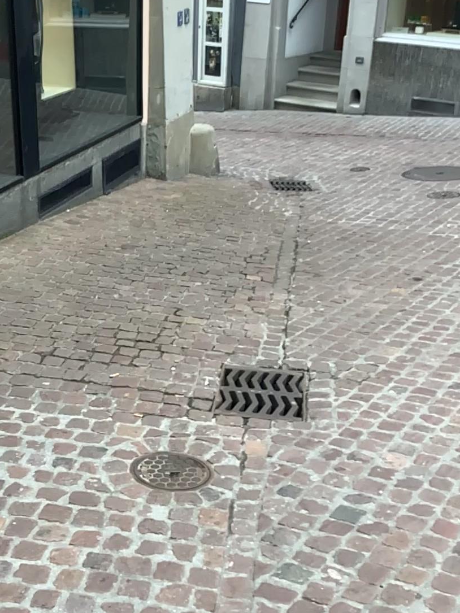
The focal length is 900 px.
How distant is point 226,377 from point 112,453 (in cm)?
83

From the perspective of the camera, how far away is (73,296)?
4625 mm

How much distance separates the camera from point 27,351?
3.97 m

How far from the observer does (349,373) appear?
3973 mm

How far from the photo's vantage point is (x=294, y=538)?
107 inches

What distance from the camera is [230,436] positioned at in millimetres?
3380

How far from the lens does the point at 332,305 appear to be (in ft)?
15.8

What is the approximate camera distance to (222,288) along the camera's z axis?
4919 millimetres

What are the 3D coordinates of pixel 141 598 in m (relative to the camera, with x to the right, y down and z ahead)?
(-0.24, 0.80, 2.42)

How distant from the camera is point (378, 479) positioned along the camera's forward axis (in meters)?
3.07

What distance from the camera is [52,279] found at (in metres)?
4.83

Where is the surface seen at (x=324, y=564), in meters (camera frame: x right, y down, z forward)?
(0.27, 0.75, 2.60)

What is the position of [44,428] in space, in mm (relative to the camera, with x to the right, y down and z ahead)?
(-697, 457, 3323)
